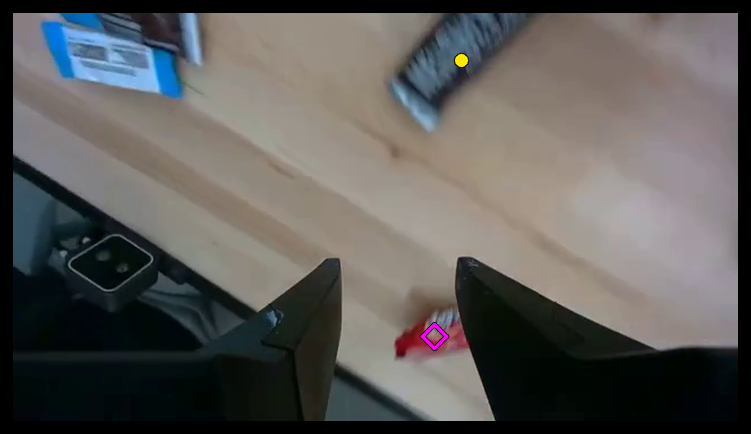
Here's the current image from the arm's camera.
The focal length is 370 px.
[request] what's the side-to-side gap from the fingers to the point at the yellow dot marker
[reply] Right by 2.6 centimeters.
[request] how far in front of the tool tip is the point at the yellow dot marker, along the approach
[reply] 7.1 centimeters.
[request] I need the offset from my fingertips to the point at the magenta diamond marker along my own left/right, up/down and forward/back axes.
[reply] Right by 2.6 centimeters, down by 8.9 centimeters, forward by 8.3 centimeters.
